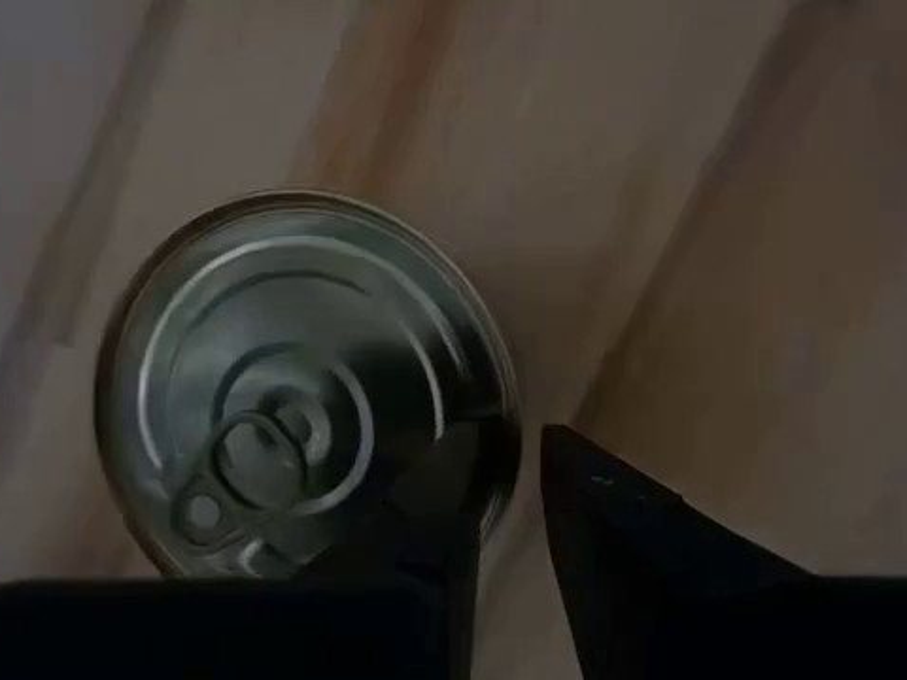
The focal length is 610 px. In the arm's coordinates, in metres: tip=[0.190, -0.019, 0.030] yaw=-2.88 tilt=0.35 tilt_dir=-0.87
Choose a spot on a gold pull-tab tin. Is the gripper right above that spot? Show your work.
Gold pull-tab tin: pixel (286, 378)
Going straight down, the gripper lands at: (528, 417)
Offset right in the image ~ -0.041 m
Offset up in the image ~ 0.014 m
Image right, in the arm's axes = (cos(yaw), sin(yaw)) = (cos(-2.88), sin(-2.88)) = (-0.966, -0.259)
Image up, in the arm's axes = (-sin(yaw), cos(yaw)) = (0.259, -0.966)
Move = offset right * image right + offset up * image up = -0.041 * (-0.966, -0.259) + 0.014 * (0.259, -0.966) = (0.043, -0.003) m
Goal = tip + move = (0.190, -0.019) + (0.043, -0.003) = (0.233, -0.022) m
Distance to move = sqrt(0.043**2 + (-0.003)**2) = 0.043 m
Lined up (within 0.02 m)? 0.043 >= 0.02, so no
